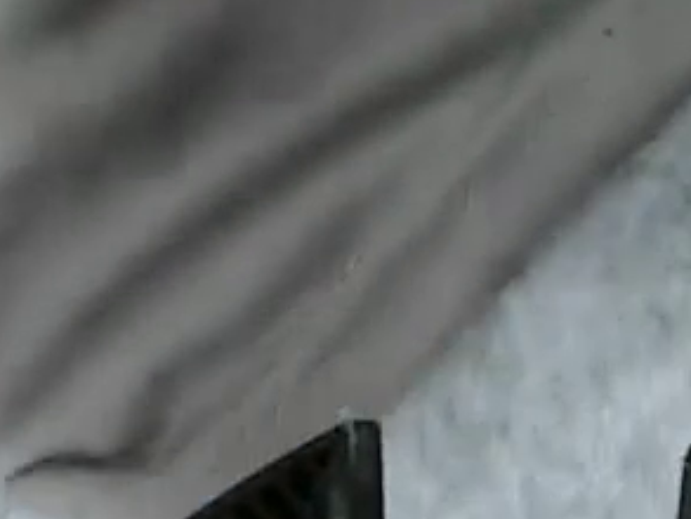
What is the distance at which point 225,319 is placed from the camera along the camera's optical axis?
0.544 feet

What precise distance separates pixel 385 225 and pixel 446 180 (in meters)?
0.011

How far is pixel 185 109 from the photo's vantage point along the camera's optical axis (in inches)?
6.19

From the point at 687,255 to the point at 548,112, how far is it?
0.030 metres

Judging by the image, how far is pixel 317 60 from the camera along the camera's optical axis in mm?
153

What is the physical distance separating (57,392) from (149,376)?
0.049ft

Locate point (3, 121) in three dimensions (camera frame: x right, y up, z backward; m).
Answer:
(-0.049, 0.020, -0.160)

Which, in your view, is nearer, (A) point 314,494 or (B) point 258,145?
(A) point 314,494

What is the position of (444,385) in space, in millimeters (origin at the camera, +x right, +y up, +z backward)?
(15, -20, -166)

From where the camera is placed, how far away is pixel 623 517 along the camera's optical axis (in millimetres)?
169

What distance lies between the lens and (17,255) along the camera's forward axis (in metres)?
0.166

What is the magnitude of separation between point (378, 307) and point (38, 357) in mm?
54

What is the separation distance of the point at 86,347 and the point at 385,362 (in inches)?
1.83

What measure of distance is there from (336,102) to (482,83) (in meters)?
0.021

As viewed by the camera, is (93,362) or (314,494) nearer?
(314,494)

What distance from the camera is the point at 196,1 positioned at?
0.500 feet

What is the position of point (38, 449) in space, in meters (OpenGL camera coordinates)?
(-0.049, -0.030, -0.175)

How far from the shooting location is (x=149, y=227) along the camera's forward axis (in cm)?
16.3

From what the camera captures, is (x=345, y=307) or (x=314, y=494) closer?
(x=314, y=494)

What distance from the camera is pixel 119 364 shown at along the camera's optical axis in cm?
17.0

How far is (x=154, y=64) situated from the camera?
0.156 meters
